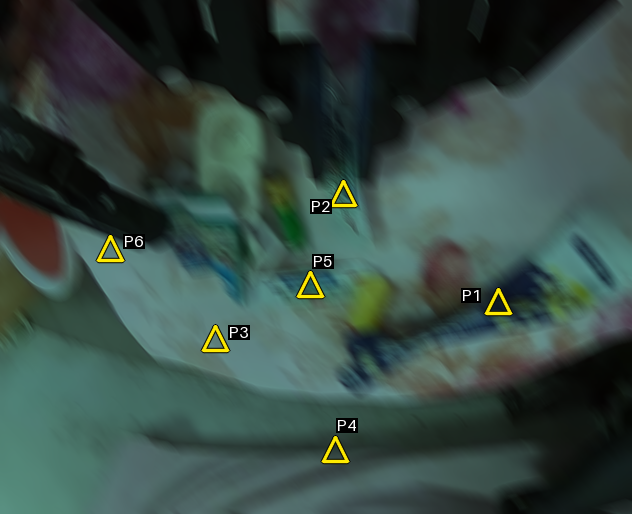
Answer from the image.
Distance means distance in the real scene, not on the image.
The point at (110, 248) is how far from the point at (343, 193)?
0.187 m
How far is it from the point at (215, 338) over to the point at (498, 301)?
0.192 m
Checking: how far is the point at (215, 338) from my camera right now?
0.233 m
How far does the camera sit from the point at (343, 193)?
0.131 m
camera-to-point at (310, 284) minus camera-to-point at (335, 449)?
-0.726 m
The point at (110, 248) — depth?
0.213 m
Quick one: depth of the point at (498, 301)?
0.122 m
